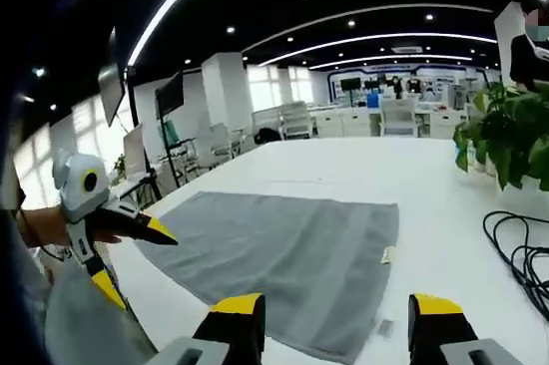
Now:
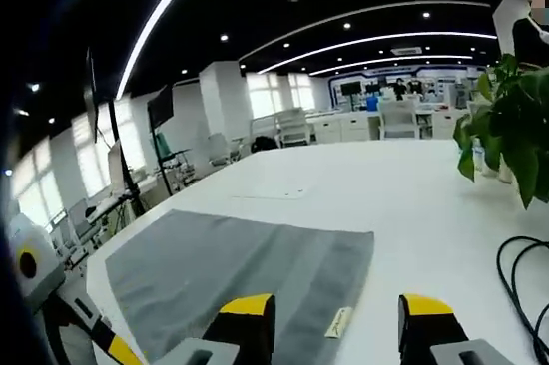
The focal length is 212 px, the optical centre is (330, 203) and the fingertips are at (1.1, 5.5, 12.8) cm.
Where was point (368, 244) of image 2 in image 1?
[395, 213]
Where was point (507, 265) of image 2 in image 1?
[490, 227]
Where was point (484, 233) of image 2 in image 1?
[474, 209]
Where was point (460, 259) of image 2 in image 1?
[457, 223]
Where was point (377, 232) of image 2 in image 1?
[400, 204]
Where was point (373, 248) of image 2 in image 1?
[398, 215]
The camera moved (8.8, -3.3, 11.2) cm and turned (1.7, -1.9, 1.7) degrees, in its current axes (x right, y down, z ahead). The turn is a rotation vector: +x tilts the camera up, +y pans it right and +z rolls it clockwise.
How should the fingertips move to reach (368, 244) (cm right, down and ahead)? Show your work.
Match in image 1: (395, 213)
Lens distortion: small
Without the rotation = (395, 213) rotated by (-1.7, 1.9, -1.7) degrees = (403, 217)
Disparity in x = 403 - 368 = 35 px
Pixels from centre = 403 - 330 = 73 px
Depth = (focal length * move right - pixels from centre * move ahead) / disparity = (212 * 8.8 - 73 * 11.2) / 35 = (1865.6 - 817.6) / 35 = 1048 / 35 = 29.9 cm
Right of the camera: about 5.6 cm
Down from the camera: about 6.0 cm
From the fingertips = (right, down, depth) - fingertips = (5.6, 6.0, 29.9) - (1.1, 5.5, 12.8) = (4.5, 0.5, 17.1) cm
Between the fingers? no
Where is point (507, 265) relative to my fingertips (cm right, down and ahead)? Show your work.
Match in image 1: (490, 227)
Lens distortion: too large to triangulate
Depth: about 19.5 cm
Right of the camera: about 23.1 cm
Down from the camera: about 8.2 cm
From the fingertips = (right, down, depth) - fingertips = (23.1, 8.2, 19.5) - (1.1, 5.5, 12.8) = (22.0, 2.7, 6.7) cm
Between the fingers? no
